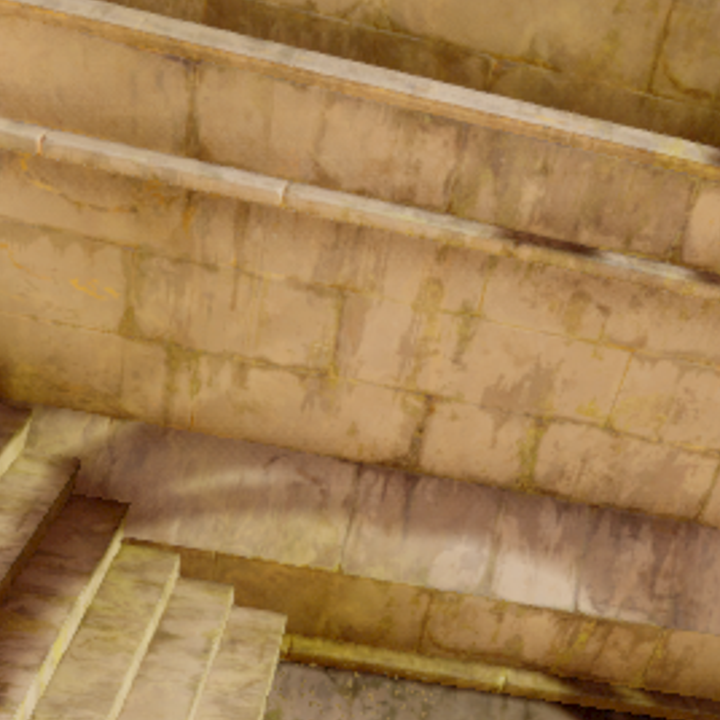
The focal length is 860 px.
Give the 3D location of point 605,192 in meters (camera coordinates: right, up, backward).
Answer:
(1.36, 0.93, -4.52)

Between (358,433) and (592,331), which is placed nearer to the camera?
(592,331)

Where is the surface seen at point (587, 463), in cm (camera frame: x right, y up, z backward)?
(150, -66, -557)

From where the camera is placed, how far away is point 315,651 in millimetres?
6056

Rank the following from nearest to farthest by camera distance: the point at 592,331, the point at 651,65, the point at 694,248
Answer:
the point at 651,65
the point at 694,248
the point at 592,331

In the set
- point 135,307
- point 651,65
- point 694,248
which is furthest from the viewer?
point 135,307

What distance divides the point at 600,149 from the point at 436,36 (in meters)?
1.06

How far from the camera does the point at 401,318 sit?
203 inches

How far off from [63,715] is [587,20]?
4449 millimetres

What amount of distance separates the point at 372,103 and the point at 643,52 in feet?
4.84

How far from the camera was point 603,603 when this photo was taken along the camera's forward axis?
5720mm

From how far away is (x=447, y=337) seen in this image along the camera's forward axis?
5183mm

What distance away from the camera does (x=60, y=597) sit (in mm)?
5216

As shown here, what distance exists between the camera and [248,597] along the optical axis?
5995mm

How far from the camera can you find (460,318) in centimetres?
510

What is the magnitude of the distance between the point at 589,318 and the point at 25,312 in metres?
3.33

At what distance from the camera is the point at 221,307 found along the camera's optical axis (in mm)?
5292

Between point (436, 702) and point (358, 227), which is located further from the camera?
point (436, 702)

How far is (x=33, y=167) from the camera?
16.3 ft

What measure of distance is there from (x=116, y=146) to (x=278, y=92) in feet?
3.02

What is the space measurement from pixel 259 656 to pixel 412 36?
3.85 metres

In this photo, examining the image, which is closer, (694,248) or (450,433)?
(694,248)

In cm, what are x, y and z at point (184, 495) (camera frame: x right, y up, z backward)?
(-104, -80, -582)
